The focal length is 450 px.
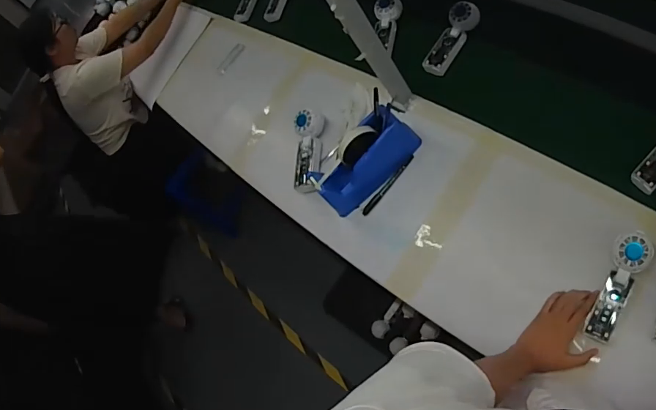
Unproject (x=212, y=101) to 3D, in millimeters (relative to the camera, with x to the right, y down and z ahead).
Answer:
(-322, -270, 1174)

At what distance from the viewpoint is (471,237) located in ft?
2.381

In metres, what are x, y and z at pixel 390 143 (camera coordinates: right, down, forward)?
(0.106, -0.106, 0.766)

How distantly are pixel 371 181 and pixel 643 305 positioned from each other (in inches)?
19.82

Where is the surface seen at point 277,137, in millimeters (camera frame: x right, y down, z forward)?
(-116, -147, 1002)

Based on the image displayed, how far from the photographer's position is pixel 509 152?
2.402 ft

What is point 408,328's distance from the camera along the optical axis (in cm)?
138.1

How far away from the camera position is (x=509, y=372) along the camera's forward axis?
0.588 m

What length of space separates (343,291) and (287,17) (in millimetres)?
903

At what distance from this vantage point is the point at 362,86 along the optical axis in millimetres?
921

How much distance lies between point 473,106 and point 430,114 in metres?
0.086

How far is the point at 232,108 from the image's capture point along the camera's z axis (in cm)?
112.6

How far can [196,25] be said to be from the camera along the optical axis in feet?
4.343

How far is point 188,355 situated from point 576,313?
69.57 inches

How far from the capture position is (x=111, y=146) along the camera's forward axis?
56.23 inches

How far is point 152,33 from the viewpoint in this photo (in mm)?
1337
